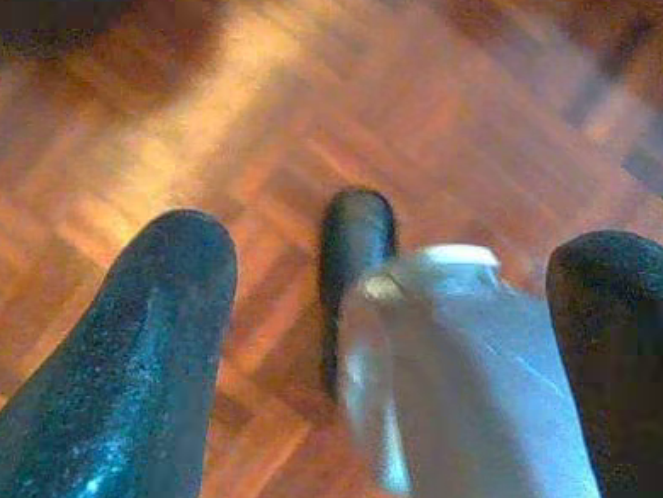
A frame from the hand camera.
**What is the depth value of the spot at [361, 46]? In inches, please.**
~24.5 inches

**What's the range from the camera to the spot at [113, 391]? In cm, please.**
~6.3 centimetres

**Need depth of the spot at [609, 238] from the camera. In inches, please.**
~3.7 inches

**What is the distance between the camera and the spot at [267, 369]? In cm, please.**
~63.4 centimetres

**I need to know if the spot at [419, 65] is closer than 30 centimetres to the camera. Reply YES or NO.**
NO

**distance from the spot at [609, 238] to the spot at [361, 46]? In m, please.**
~0.560 metres

